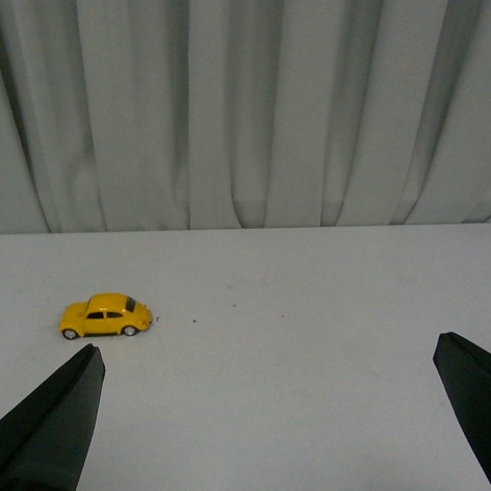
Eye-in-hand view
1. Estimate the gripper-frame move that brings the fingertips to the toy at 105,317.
Left by 13.4 centimetres, then down by 22.2 centimetres, then forward by 28.8 centimetres
